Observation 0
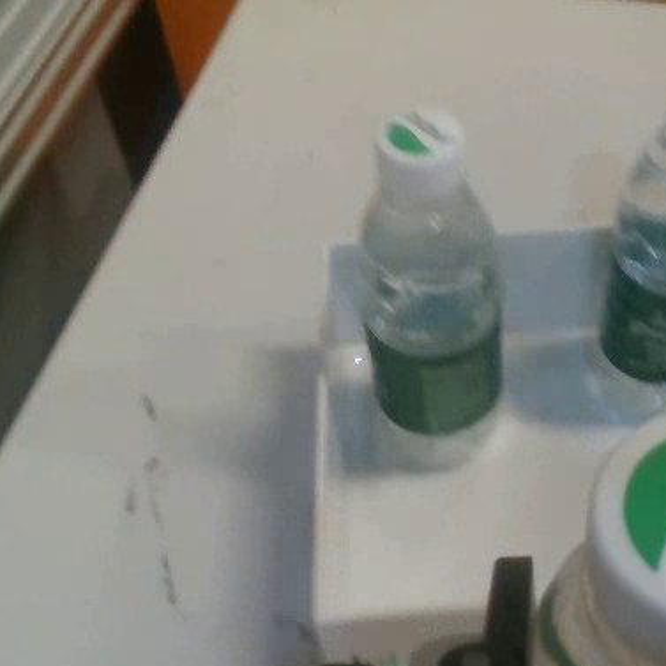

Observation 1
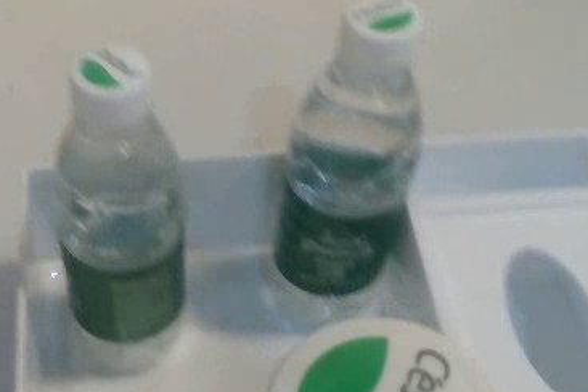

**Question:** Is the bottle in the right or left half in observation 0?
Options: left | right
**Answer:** right

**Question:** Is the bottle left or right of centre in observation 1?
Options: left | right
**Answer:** left

